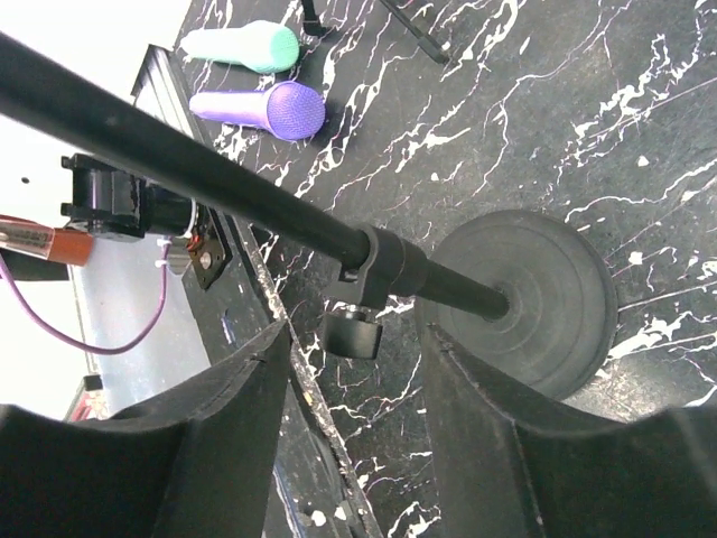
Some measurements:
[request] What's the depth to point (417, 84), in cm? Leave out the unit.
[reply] 32
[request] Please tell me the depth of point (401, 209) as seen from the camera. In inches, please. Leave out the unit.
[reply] 13
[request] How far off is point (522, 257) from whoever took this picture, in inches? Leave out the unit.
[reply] 10
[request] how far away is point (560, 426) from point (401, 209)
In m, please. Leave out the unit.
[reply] 0.27
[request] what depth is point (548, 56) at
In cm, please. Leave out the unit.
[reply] 25
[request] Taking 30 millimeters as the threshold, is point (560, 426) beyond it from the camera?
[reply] yes
